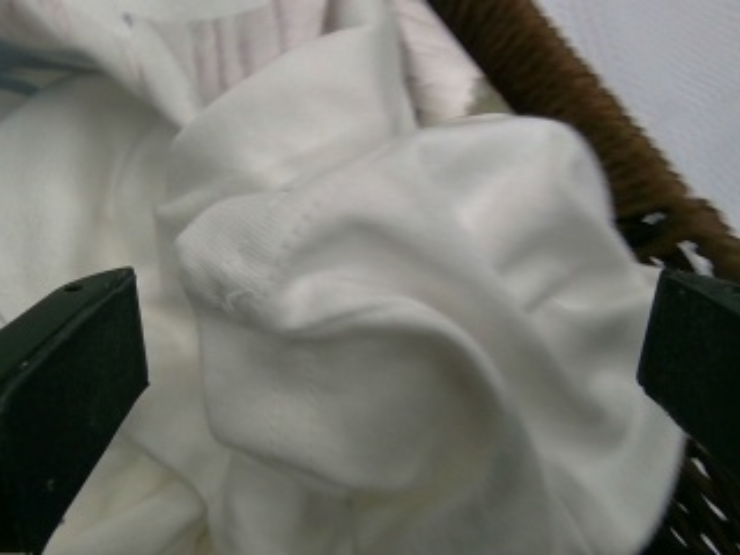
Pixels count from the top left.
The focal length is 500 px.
**Question:** How far from the camera would you say point (33, 163) is? (in millimetres)
**Answer:** I'd estimate 202 mm.

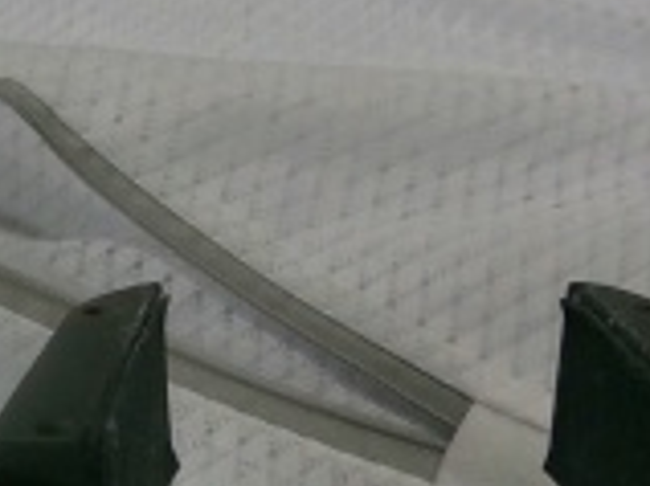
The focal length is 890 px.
**Question:** How far from the camera would you say point (398, 308) is? (in millimetres)
**Answer:** I'd estimate 174 mm.

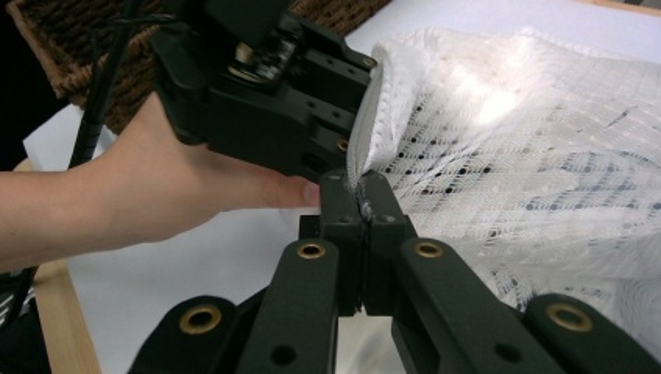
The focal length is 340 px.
**Question:** How far from the camera would you say point (195, 84) is? (in millimetres)
**Answer:** I'd estimate 109 mm.

